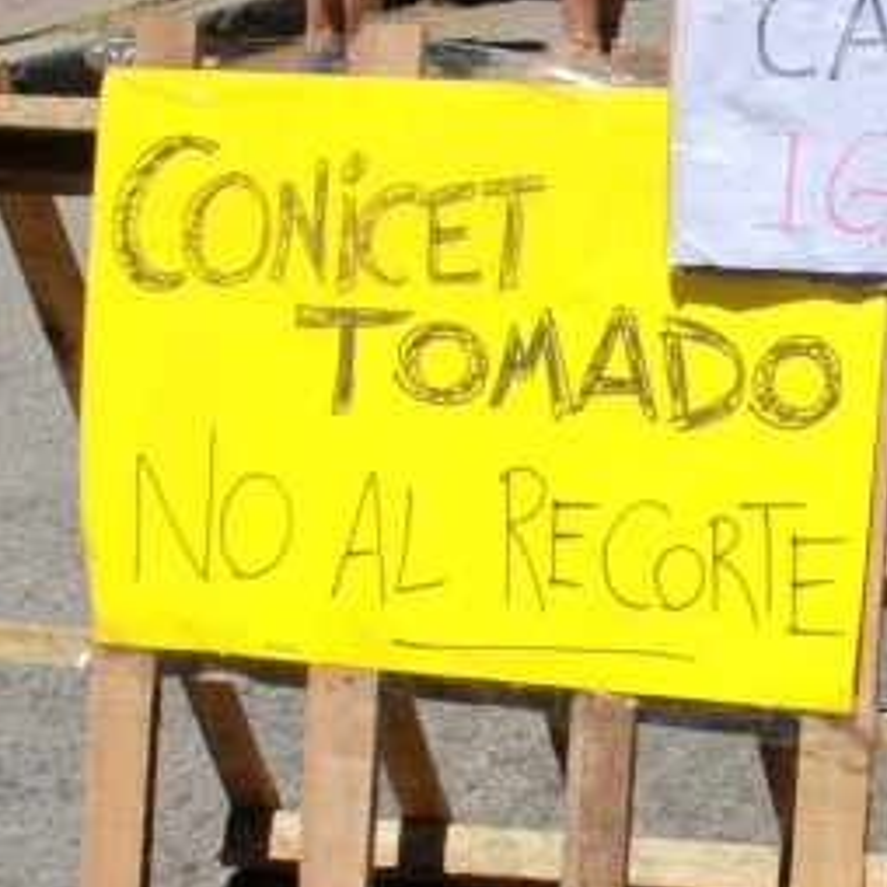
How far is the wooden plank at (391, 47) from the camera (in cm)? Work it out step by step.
Edges: (347, 49), (426, 48)
True size ≈ 8.1 cm
Apparent size = sqrt((426 - 347)^2 + (49 - 48)^2) = 79 px
Focal length ≈ 2900 px
Depth = focal length * true size / apparent size = 2900 * 8.1 / 79 = 297.3 cm
